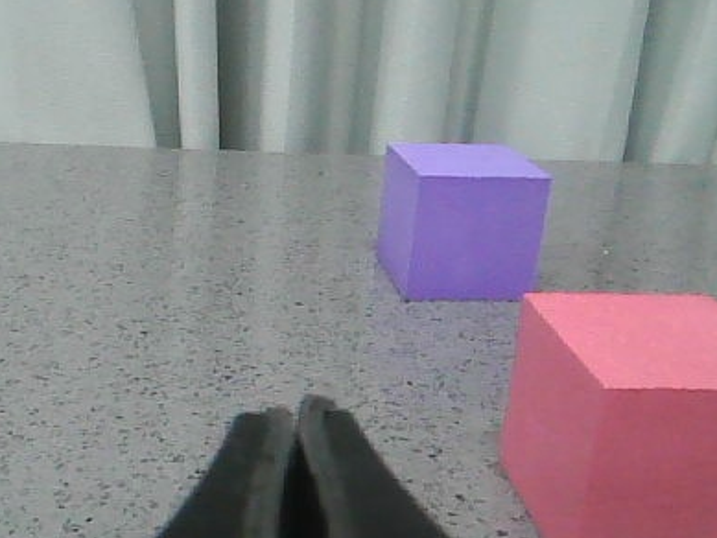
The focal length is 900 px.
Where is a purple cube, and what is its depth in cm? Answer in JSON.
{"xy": [463, 209], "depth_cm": 39.9}
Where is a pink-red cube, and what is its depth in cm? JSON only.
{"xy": [664, 430], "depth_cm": 22.6}
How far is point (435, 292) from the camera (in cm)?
41.2
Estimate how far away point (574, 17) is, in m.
0.654
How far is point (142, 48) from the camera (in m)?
0.644
